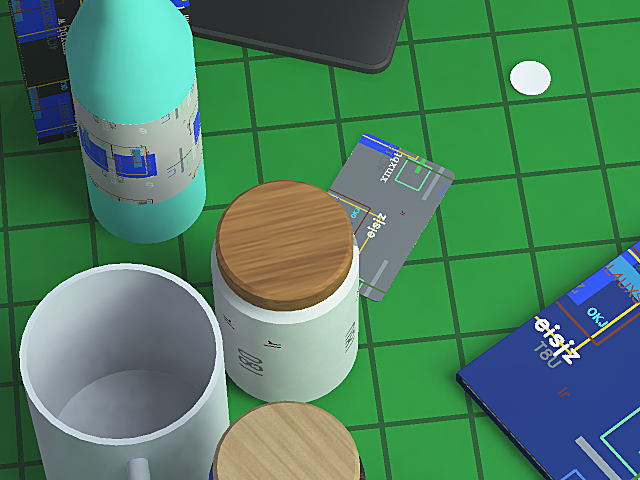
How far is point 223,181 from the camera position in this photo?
133.1 centimetres

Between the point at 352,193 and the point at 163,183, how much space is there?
0.112 metres

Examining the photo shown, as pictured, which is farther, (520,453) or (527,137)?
(527,137)

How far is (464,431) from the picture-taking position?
1260 mm

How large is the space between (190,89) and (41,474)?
0.662ft

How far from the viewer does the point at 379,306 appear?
1.295 m

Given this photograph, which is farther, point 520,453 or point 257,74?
point 257,74

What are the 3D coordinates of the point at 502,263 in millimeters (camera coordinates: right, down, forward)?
(93, 12, 1306)

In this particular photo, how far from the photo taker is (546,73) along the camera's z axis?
136.0 cm

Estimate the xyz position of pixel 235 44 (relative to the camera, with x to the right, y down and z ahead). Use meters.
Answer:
(-0.045, -0.104, 1.369)

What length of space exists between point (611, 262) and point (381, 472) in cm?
16.1

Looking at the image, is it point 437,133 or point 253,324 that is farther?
point 437,133

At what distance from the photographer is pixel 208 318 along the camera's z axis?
1.171m

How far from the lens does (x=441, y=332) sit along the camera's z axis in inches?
50.68

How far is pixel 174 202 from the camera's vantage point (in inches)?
50.64

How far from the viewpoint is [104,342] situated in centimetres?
124.2

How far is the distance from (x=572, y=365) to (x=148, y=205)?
224 millimetres
